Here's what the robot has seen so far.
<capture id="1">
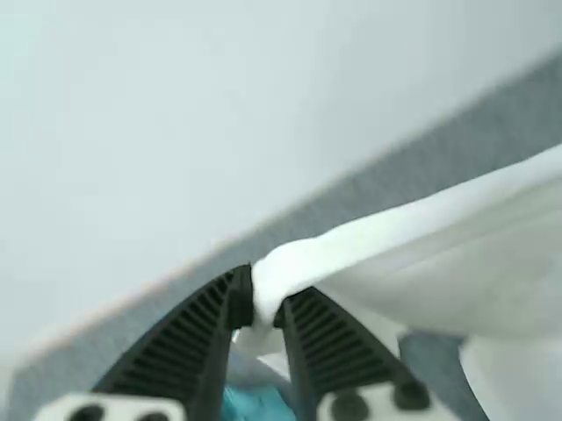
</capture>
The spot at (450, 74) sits 18.6 inches from the camera.
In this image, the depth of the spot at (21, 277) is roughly 20.0 inches.
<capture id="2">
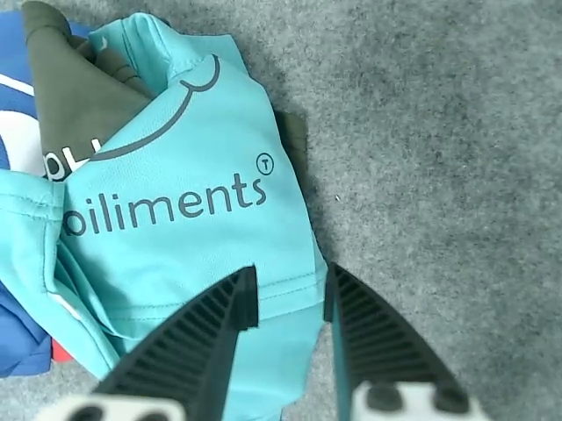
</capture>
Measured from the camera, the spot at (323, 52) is 9.3 inches away.
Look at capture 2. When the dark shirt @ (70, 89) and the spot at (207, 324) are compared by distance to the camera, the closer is the spot at (207, 324).
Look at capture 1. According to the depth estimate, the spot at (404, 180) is 19.4 inches from the camera.
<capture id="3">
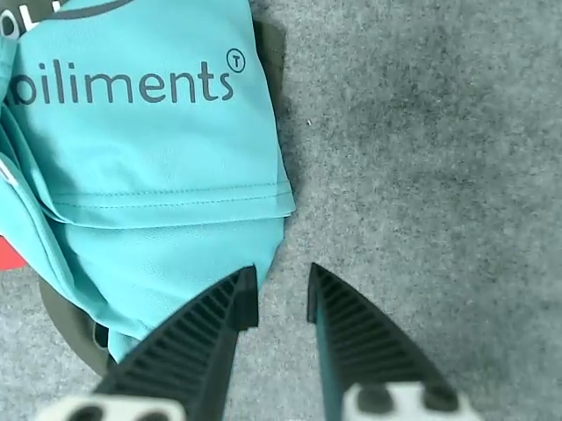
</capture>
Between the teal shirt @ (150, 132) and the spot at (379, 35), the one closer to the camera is the teal shirt @ (150, 132).
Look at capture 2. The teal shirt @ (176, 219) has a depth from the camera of 7.6 inches.
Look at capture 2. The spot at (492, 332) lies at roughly 9.8 inches from the camera.
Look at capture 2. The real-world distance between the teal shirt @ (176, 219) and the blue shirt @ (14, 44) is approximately 5.0 inches.
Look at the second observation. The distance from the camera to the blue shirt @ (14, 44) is 8.1 inches.
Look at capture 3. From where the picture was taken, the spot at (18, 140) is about 7.0 inches away.
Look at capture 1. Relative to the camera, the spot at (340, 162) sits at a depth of 20.5 inches.
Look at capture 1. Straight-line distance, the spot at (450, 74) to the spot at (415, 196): 5.9 inches.
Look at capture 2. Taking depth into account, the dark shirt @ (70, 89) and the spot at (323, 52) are 5.5 inches apart.
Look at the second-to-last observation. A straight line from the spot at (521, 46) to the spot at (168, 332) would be 9.6 inches long.
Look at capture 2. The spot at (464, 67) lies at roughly 9.1 inches from the camera.
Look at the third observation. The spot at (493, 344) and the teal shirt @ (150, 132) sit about 9.4 inches from each other.
